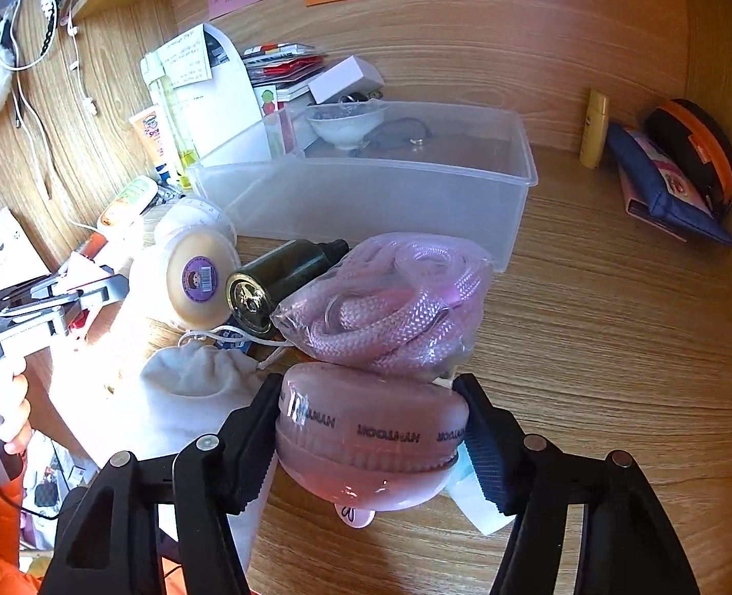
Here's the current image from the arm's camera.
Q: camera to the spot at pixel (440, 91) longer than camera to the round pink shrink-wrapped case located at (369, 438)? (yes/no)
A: yes
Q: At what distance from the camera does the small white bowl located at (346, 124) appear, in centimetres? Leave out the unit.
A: 32.1
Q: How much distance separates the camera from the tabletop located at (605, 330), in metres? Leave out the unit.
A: 0.158
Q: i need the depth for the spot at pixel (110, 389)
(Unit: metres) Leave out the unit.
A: 0.172
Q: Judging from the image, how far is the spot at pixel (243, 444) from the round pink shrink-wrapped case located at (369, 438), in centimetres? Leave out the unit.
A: 3.4
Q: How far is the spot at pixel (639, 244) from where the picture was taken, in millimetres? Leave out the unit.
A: 206
